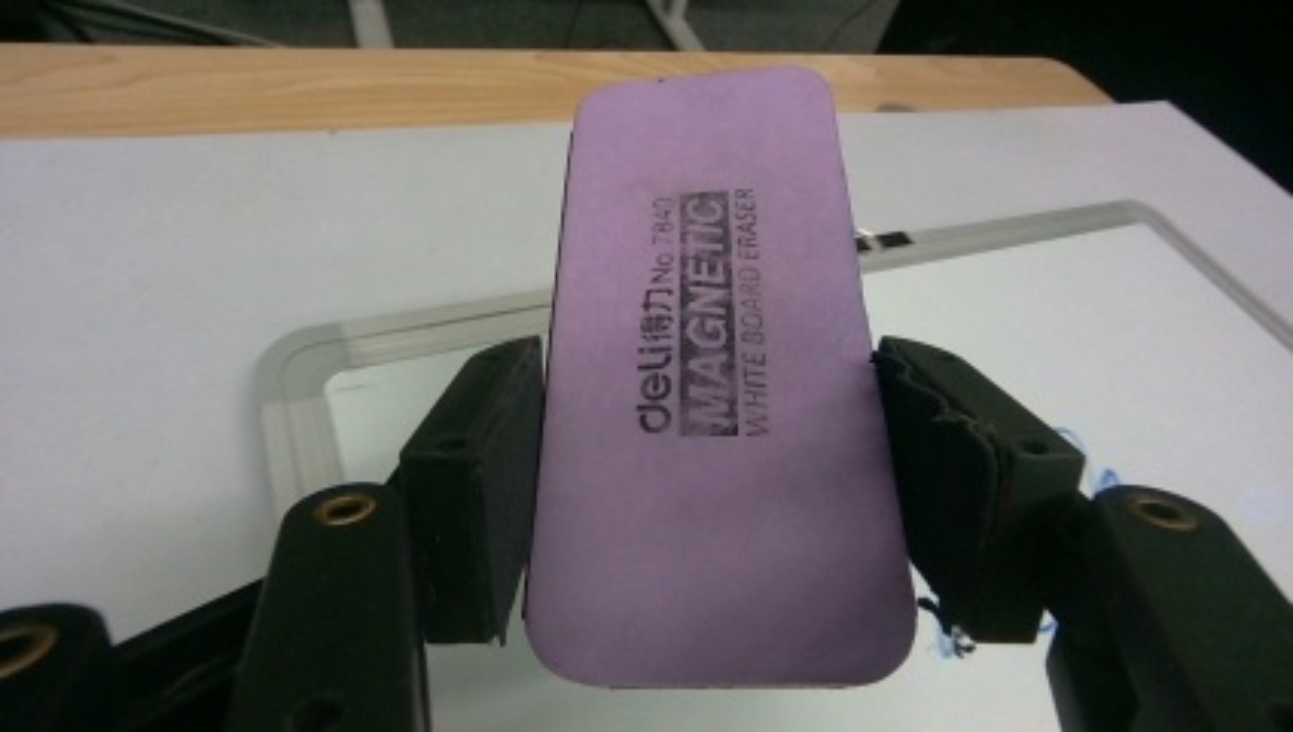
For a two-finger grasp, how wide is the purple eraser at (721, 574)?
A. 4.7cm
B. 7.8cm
A
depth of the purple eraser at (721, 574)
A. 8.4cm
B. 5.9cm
A
